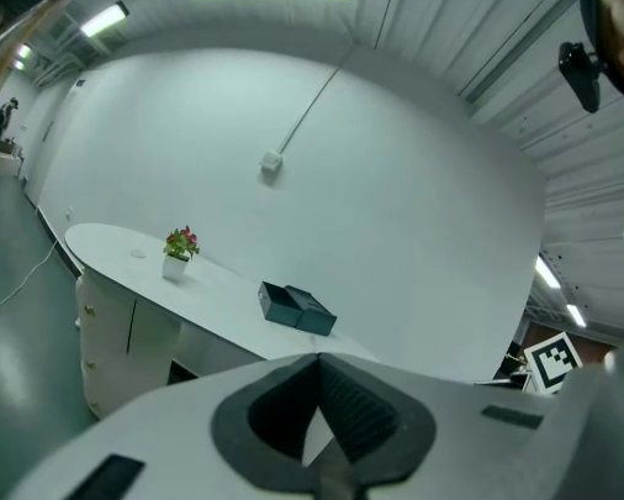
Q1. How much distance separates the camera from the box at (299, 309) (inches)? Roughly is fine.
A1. 24 in

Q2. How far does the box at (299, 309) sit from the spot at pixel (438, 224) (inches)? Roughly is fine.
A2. 34 in

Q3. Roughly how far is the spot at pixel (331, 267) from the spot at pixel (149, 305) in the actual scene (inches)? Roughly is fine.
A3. 28 in

